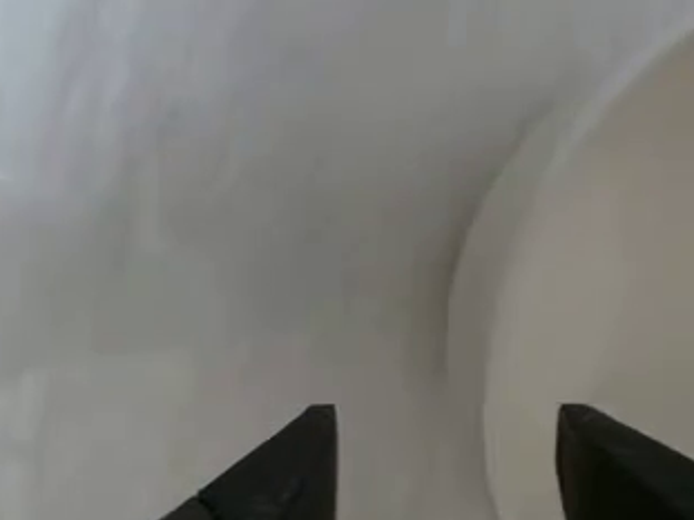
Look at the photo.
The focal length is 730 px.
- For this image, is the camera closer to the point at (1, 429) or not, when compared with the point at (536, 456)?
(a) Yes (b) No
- a
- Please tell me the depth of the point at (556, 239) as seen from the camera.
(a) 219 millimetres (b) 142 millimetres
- a
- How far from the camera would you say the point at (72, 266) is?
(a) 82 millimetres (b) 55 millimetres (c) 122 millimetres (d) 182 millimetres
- d
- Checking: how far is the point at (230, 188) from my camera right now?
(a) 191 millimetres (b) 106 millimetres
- a
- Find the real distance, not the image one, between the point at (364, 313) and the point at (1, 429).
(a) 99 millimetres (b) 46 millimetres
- a
